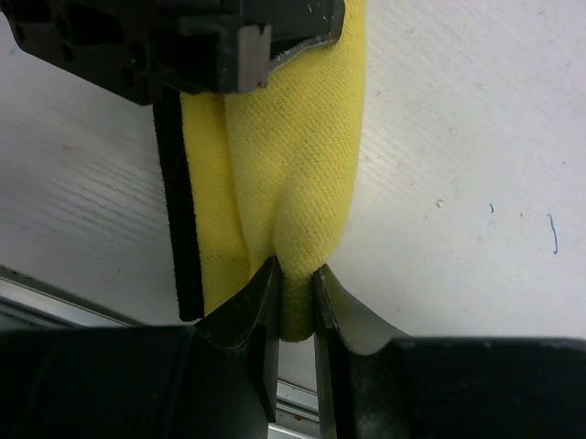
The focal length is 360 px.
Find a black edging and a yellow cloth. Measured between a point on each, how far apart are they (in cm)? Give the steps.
Black edging: at (166, 110), depth: about 13.9 cm
Yellow cloth: at (271, 151), depth: about 12.3 cm
Gap in the image plane: about 4.6 cm
Depth gap = 13.9 - 12.3 = 1.6 cm
Straight-line distance = sqrt(gap in the image plane^2 + depth gap^2) = sqrt(4.6^2 + 1.6^2) = 4.9 cm
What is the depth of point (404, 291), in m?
0.185
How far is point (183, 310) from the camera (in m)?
0.155
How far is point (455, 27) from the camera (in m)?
0.166
